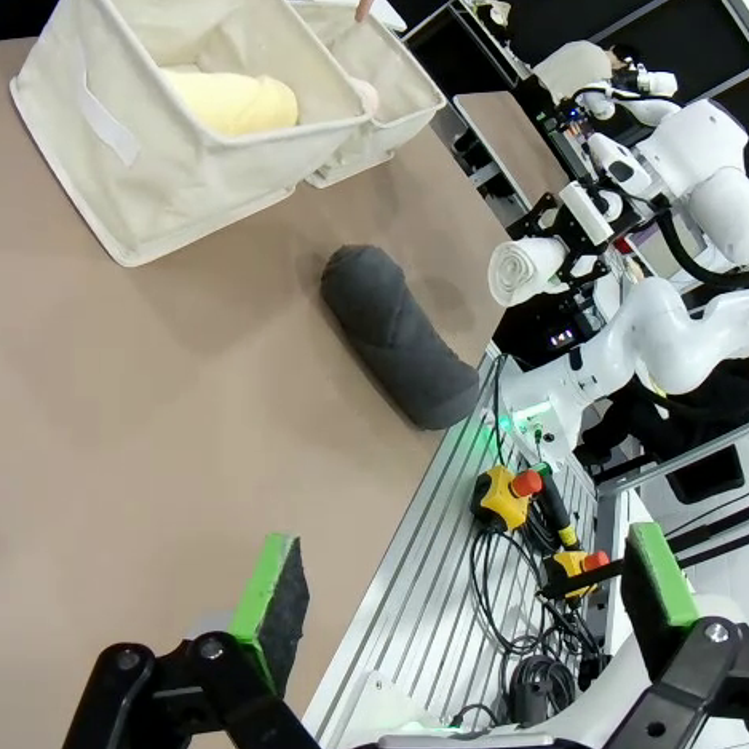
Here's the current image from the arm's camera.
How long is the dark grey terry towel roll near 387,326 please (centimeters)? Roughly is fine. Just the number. 21
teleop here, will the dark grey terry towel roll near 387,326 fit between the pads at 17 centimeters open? Yes.
